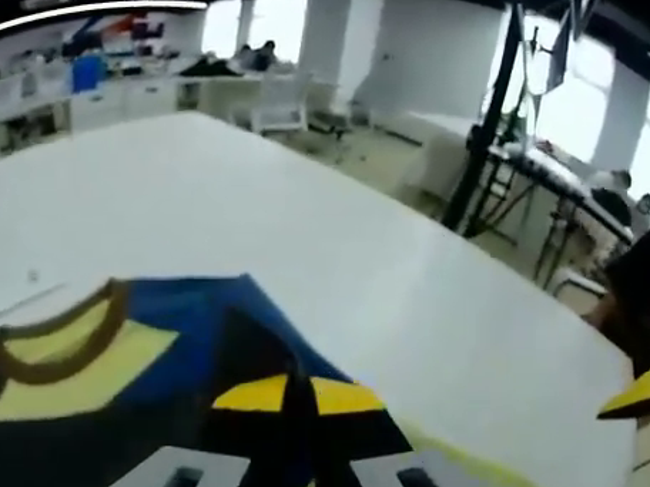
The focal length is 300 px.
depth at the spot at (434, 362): 9 inches.
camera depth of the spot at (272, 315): 9 inches.
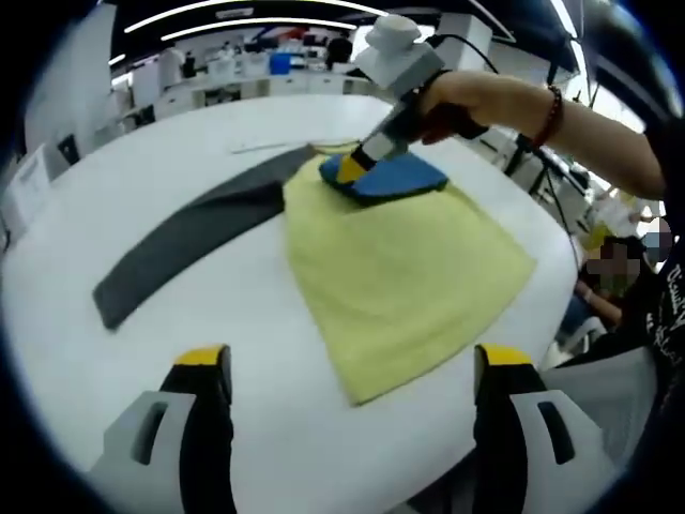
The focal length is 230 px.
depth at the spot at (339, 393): 6 inches.
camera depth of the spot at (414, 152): 20 inches.
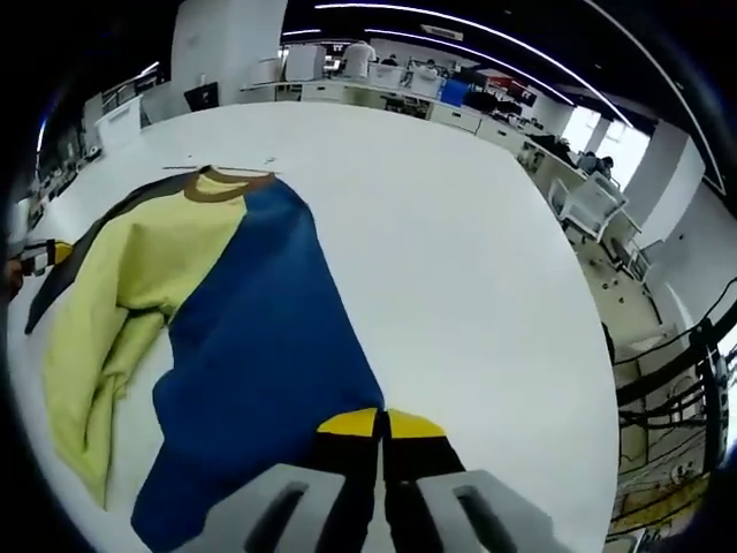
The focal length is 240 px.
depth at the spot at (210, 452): 3 inches.
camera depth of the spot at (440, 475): 2 inches.
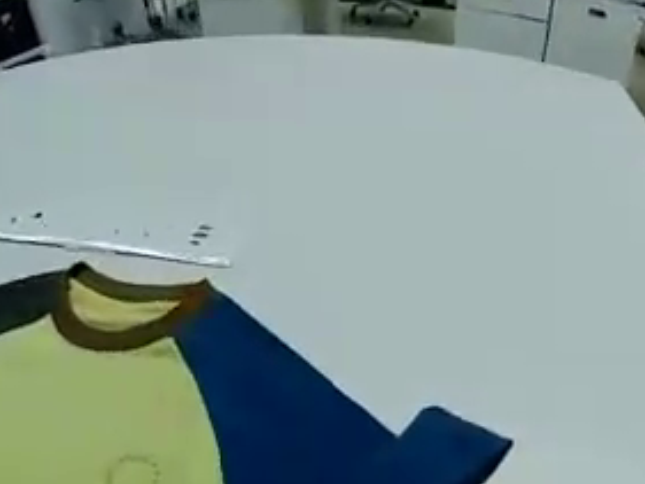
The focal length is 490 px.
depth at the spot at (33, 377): 11 inches.
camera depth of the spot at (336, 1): 114 inches.
